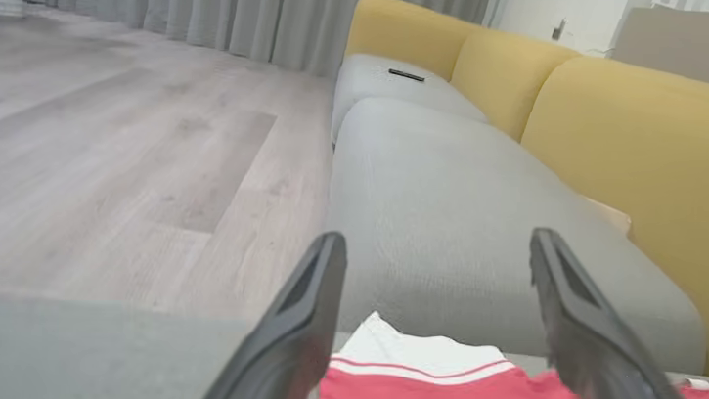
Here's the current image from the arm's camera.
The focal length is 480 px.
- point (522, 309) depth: 0.60 metres
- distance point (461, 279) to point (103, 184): 1.10 metres
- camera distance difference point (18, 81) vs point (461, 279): 1.35 metres
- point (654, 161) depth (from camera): 0.92 metres
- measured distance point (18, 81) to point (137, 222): 1.14 metres
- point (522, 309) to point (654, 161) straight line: 0.57 metres
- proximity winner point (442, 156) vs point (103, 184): Point (442, 156)
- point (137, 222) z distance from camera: 1.23 metres
